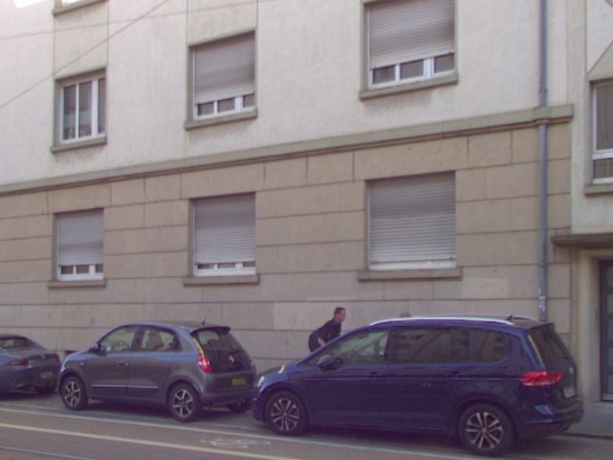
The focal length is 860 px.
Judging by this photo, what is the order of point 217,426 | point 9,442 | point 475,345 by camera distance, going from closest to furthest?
1. point 9,442
2. point 475,345
3. point 217,426

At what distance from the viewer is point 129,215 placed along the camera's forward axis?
1895cm

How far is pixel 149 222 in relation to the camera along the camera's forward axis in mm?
18618

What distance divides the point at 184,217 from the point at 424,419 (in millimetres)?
8686

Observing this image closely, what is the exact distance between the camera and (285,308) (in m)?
16.7

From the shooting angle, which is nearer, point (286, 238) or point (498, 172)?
point (498, 172)

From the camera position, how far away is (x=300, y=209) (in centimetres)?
1672

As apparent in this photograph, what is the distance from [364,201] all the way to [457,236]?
6.07 feet

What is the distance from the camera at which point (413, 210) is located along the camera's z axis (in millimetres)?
15804

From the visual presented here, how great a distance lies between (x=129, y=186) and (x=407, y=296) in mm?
7067

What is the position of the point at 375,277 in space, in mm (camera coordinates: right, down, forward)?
(1203, 839, 15741)

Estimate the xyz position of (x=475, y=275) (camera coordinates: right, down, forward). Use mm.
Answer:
(2780, 766, 14917)

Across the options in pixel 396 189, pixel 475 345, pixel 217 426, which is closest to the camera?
pixel 475 345

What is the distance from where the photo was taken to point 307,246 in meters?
16.6

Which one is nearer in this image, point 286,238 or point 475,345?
point 475,345

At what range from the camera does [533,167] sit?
14.6 metres

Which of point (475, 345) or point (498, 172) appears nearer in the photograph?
point (475, 345)

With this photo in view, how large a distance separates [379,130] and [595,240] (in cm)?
429

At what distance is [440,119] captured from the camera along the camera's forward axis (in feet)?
50.8

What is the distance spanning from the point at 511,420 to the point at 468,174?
5598mm

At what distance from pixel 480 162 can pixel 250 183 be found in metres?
4.64

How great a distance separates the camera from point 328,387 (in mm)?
11564

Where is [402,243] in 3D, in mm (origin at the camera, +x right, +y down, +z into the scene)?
(1687, 262, 15825)
